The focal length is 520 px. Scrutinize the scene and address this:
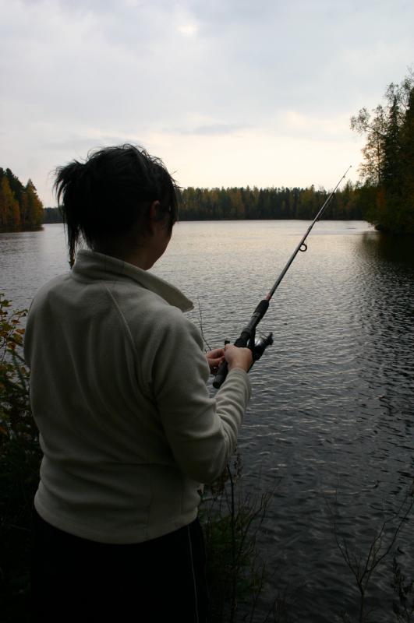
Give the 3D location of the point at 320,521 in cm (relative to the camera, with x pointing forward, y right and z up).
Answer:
(621, 135, -251)

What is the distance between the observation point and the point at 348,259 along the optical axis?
115 feet

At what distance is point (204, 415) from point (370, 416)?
8.18 meters

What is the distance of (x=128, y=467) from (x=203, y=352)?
0.43m

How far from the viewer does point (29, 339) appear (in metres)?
1.78

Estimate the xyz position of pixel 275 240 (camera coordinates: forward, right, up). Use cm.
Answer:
(6156, 813, 845)

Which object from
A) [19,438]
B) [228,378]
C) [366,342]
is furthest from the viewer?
[366,342]

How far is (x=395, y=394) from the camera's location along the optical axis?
1009 cm

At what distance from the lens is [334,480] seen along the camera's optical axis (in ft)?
23.0

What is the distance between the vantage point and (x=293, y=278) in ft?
88.8

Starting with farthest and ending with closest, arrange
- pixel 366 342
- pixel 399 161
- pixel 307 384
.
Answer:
pixel 399 161, pixel 366 342, pixel 307 384

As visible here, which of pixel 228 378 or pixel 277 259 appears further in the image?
pixel 277 259

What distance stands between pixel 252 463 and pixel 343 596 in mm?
2672

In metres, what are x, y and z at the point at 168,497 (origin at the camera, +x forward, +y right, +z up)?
(1.65, -0.12, -0.59)

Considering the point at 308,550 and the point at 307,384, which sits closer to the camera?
the point at 308,550

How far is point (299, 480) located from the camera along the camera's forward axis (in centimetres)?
705

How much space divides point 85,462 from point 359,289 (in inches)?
868

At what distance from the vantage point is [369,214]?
2378 inches

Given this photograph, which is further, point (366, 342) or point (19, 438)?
point (366, 342)

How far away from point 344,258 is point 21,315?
31985 millimetres

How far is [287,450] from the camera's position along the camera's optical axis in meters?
7.89

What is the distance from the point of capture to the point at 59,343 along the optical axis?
5.32 ft

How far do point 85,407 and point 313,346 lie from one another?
39.9 ft
